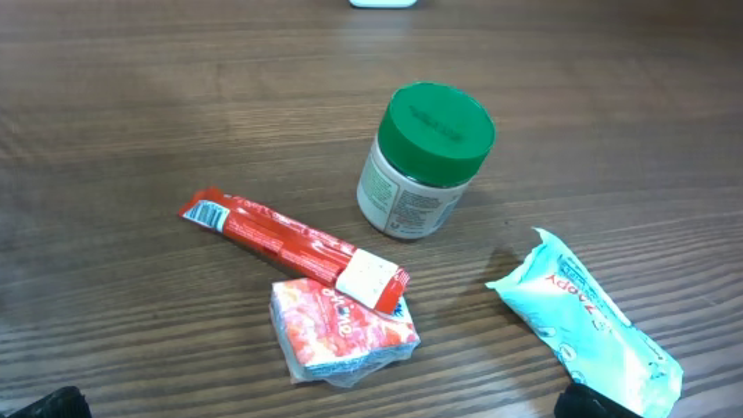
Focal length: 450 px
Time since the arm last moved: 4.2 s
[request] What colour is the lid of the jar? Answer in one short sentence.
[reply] The jar's lid is green.
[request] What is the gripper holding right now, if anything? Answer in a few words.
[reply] Nothing at all
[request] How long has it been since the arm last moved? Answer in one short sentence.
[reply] The arm last moved 4.2 s ago.
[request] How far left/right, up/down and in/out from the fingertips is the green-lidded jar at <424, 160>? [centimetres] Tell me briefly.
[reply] 5.6cm to the right, 0.7cm up and 17.8cm forward from the fingertips.
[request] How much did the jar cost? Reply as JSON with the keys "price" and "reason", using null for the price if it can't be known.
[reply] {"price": null, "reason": "The photo doesn't show what the jar cost."}
